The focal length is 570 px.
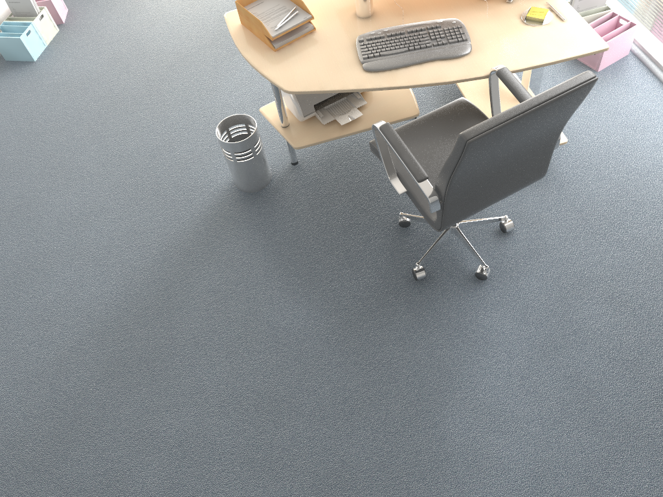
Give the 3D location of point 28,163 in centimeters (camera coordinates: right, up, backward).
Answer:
(-182, 51, -344)

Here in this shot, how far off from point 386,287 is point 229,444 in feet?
3.14

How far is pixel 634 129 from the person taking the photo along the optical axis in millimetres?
3008

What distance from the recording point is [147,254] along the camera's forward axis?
2922mm

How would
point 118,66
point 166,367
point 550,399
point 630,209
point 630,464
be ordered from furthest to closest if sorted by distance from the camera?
1. point 118,66
2. point 630,209
3. point 166,367
4. point 550,399
5. point 630,464

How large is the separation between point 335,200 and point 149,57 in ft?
6.22

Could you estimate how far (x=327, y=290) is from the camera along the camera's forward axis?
2667 millimetres

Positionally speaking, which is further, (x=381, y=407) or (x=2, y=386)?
(x=2, y=386)

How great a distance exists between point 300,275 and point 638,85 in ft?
7.12

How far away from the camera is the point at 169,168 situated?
327 centimetres

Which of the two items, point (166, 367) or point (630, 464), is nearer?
point (630, 464)

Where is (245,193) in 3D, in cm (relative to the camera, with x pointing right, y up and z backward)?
(-46, 29, -308)

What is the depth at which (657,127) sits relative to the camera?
300 cm

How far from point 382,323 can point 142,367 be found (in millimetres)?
1088

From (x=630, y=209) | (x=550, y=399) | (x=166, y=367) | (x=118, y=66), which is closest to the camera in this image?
(x=550, y=399)

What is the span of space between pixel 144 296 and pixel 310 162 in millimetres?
1125

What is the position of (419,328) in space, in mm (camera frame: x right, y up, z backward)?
(382, -348, -2498)

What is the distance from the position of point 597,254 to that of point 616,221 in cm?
22

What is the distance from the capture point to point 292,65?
98.2 inches

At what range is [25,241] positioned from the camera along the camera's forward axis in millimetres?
3078

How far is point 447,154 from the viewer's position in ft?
7.69

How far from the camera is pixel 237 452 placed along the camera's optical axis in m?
2.28

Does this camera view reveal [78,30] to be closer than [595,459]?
No
